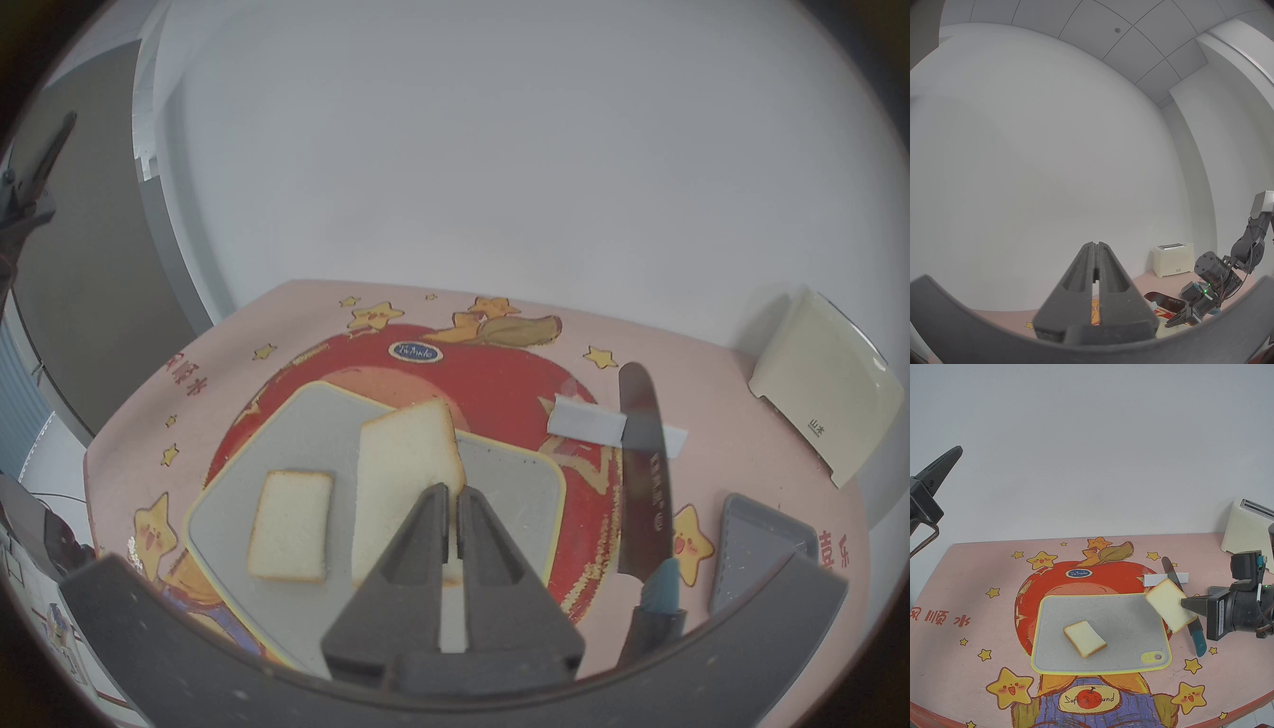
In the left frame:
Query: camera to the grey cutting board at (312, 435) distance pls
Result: 19.8 centimeters.
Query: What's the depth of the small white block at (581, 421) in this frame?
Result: 18.6 centimeters.
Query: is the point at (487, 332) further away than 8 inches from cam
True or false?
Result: True.
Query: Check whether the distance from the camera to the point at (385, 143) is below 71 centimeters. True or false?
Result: True.
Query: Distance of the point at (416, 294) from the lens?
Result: 41.8 centimeters.
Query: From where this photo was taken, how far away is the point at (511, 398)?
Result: 22.8 centimeters.
